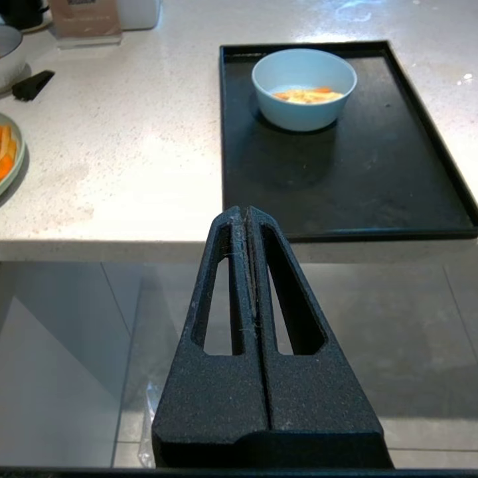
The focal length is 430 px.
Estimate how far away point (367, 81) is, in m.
0.581
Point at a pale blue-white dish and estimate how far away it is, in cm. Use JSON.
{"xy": [299, 68], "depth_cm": 54.9}
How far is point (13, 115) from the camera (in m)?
0.566
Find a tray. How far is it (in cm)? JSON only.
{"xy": [354, 181], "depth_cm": 46.8}
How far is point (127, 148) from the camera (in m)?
0.517
